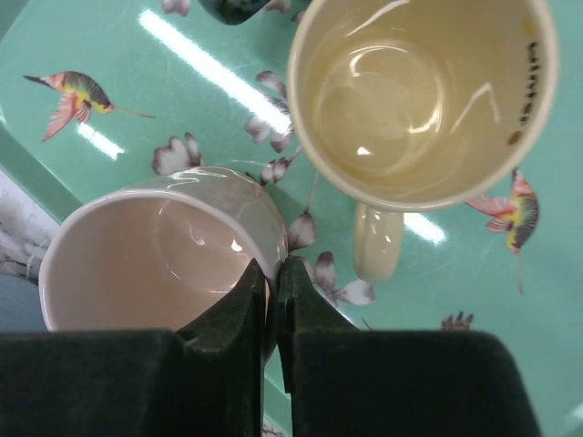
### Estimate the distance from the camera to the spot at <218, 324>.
0.080 m

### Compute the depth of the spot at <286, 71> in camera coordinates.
0.201 m

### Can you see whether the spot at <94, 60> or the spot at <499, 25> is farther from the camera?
the spot at <94, 60>

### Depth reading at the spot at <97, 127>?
0.219 m

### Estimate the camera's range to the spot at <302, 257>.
0.222 m

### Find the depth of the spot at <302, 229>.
0.219 m

